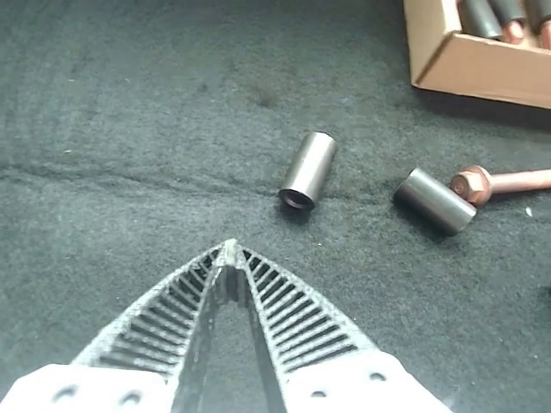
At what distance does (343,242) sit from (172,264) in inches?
3.02

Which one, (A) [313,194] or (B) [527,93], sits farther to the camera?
(B) [527,93]

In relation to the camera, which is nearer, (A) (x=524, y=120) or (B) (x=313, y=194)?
(B) (x=313, y=194)

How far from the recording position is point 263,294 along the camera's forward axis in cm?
10.4

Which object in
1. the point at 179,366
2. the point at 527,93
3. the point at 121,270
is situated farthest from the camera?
the point at 527,93

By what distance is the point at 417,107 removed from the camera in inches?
8.71

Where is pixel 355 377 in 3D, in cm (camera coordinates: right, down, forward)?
(1.7, 3.4, 7.7)

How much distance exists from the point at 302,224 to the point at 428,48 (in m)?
0.117

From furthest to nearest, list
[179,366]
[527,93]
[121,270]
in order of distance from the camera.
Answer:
[527,93] → [121,270] → [179,366]

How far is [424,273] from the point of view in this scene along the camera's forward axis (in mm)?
179

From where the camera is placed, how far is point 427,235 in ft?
0.618

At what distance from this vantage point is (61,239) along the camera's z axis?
160 mm

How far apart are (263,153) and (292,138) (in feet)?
0.058

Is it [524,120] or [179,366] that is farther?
[524,120]

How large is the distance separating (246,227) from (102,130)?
0.082m

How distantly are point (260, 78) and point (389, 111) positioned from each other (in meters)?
0.073

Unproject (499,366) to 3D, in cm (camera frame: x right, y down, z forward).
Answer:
(9.9, 7.0, 16.7)

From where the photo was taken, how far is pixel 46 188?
16.8 cm

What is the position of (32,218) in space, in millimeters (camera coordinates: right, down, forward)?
(-97, 7, 161)

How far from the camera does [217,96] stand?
0.203m

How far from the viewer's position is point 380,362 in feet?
0.262

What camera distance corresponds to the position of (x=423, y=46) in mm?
215
